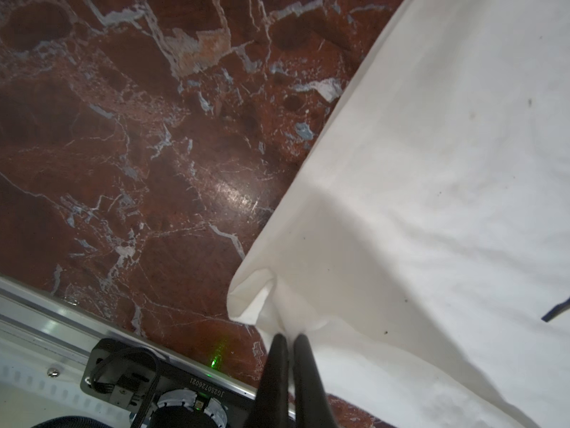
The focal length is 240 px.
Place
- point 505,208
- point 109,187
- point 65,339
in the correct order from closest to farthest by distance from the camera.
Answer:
point 505,208 → point 109,187 → point 65,339

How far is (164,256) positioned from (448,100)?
0.197 m

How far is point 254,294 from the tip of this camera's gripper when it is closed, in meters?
0.088

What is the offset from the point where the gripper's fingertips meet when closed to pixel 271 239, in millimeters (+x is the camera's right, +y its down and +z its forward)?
(-12, -35, 66)

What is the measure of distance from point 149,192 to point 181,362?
0.149 meters

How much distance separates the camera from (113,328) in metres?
0.211

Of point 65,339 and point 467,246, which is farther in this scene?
point 65,339

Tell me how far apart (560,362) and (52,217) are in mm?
392

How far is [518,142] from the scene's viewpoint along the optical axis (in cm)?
12.3

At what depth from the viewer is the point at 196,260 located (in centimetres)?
17.5

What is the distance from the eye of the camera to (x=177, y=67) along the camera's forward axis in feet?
0.417

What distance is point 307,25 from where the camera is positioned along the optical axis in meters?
0.114

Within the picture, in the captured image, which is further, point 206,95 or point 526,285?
point 526,285

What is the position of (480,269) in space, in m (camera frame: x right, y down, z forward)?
(0.131, 0.035, 0.154)

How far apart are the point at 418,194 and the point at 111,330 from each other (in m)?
0.258

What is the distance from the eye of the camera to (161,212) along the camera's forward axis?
16.2 cm

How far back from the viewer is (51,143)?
15.1 cm

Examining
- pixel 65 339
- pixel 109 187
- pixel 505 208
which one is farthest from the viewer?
pixel 65 339

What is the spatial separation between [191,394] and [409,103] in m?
0.267

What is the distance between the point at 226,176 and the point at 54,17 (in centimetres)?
10.8

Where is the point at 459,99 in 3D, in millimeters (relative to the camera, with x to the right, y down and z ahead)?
(89, -55, 118)

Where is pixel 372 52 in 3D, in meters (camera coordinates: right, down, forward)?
(0.043, -0.074, 0.115)

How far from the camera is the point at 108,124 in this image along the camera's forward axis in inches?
5.61

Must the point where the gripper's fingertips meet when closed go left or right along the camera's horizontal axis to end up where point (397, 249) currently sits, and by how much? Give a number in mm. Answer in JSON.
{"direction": "right", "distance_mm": 70}

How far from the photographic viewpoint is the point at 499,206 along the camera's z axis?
0.450 ft

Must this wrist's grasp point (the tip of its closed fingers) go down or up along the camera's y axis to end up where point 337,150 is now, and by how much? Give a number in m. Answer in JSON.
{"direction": "up", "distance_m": 0.084}

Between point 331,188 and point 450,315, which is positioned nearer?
point 331,188
